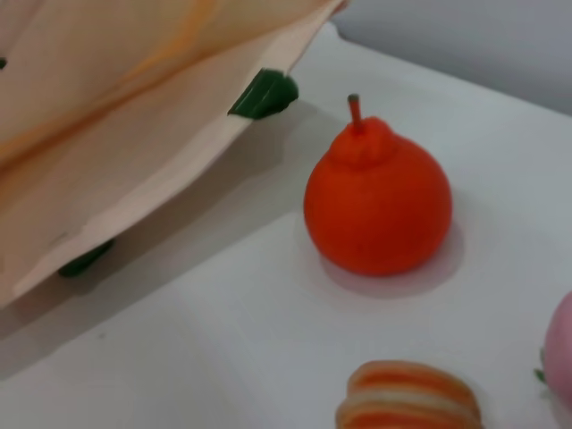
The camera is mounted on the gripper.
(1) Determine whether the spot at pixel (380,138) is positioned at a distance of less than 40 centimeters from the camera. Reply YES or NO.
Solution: YES
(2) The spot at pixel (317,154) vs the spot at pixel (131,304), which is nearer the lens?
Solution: The spot at pixel (131,304)
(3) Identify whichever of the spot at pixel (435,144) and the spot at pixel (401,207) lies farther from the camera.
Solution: The spot at pixel (435,144)
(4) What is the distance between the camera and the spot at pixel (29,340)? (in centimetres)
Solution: Approximately 34.0 centimeters
